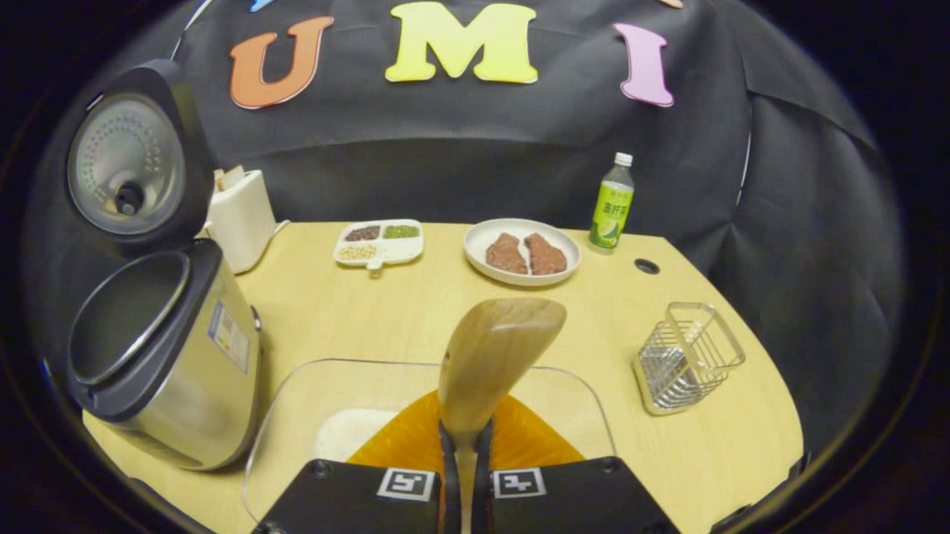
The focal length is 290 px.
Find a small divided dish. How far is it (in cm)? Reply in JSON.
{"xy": [384, 241], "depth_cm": 51.8}
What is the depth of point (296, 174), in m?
0.616
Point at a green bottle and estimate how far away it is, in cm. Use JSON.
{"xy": [617, 188], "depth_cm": 44.6}
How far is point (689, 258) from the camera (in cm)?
78.0
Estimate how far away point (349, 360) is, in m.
0.306
